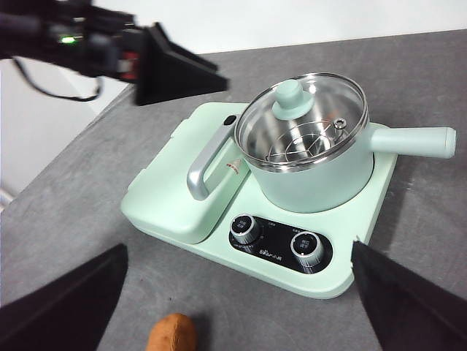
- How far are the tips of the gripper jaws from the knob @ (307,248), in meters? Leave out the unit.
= 0.250
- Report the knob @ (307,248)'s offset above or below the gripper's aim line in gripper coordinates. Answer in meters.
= down: 0.132
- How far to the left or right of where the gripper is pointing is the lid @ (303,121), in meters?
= right: 0.073
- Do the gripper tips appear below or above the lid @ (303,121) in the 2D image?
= Below.
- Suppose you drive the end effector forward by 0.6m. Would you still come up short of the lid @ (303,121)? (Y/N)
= N.
